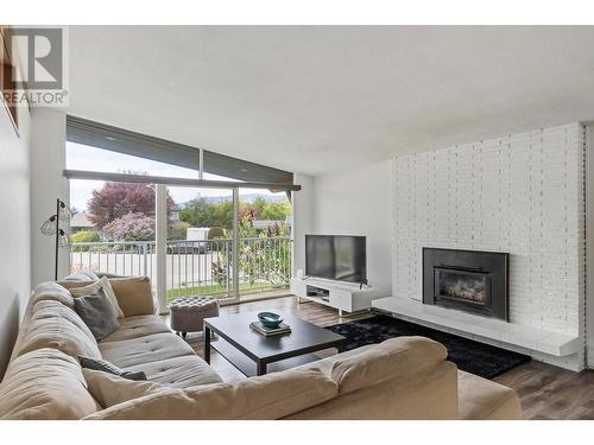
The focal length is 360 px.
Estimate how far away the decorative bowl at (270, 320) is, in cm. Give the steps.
Edge pixels: (257, 315), (282, 320)
True span ≈ 21.2 cm
Span in the image = √((282 − 257)² + (320 − 315)²) = 25 px
Distance from the camera = focal length × true span / span in the image = 360 × 21.2 / 25 = 305.3 cm
